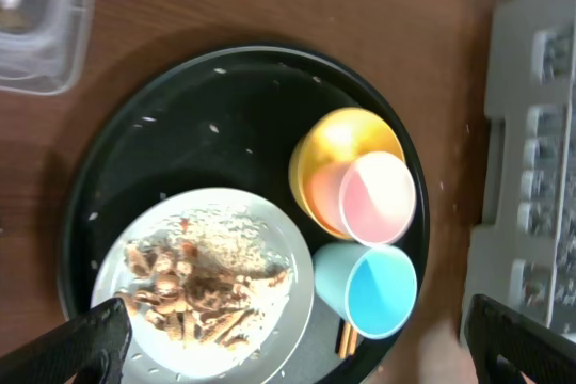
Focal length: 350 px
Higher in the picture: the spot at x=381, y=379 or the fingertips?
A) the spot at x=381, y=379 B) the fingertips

B

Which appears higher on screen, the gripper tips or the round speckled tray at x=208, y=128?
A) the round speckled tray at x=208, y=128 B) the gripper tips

A

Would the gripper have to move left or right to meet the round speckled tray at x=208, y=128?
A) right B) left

B

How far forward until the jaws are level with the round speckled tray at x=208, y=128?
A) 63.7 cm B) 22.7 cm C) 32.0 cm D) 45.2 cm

B

